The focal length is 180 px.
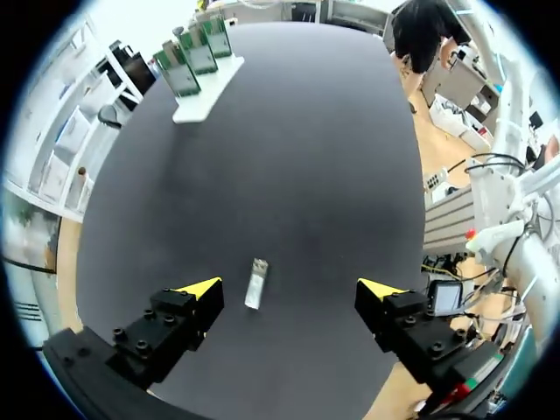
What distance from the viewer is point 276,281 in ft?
0.644

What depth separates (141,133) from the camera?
27.6 centimetres

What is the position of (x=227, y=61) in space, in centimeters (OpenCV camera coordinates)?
(-13.7, -34.4, 29.2)

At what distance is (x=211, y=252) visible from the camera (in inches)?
8.16

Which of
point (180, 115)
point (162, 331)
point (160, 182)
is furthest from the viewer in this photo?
point (180, 115)

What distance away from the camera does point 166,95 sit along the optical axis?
30.9cm

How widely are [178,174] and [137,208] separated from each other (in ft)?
0.315

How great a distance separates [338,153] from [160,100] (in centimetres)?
43.7

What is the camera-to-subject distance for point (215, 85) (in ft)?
0.917

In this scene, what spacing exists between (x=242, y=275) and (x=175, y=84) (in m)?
0.332

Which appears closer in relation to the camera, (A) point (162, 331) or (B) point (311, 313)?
(A) point (162, 331)

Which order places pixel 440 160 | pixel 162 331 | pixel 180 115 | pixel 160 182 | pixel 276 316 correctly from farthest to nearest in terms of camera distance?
1. pixel 440 160
2. pixel 180 115
3. pixel 160 182
4. pixel 276 316
5. pixel 162 331

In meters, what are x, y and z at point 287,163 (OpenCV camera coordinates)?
(-0.002, -0.068, 0.239)

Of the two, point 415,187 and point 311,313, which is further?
point 415,187

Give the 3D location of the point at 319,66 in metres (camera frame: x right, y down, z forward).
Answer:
(0.069, -0.327, 0.309)

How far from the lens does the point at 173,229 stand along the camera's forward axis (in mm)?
216

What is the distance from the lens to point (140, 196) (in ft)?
0.766

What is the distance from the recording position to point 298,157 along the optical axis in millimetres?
241

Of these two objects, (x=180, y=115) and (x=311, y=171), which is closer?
(x=311, y=171)

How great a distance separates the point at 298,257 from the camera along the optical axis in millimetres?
204

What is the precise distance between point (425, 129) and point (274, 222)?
196.8 centimetres

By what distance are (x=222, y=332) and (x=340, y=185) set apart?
237mm

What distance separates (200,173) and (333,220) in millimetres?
193
